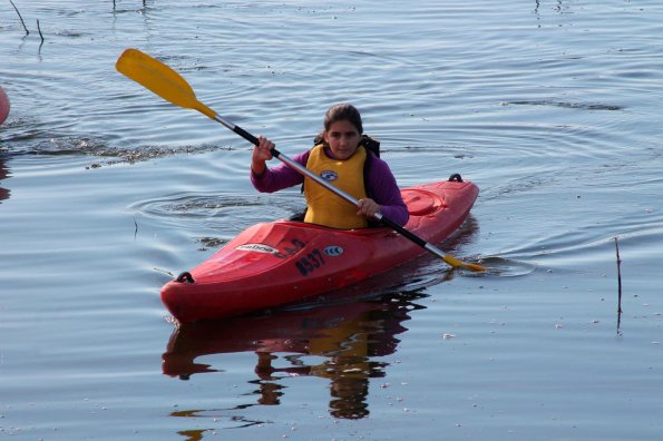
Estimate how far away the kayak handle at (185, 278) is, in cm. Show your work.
Edge pixels: (175, 280), (194, 281)
Real span ≈ 9.8 cm
Span in pixels = √((194 − 175)² + (281 − 280)²) = 19 px
Focal length ≈ 2470 px
Distance from the camera = focal length × real span / span in pixels = 2470 × 9.8 / 19 = 1274.0 cm
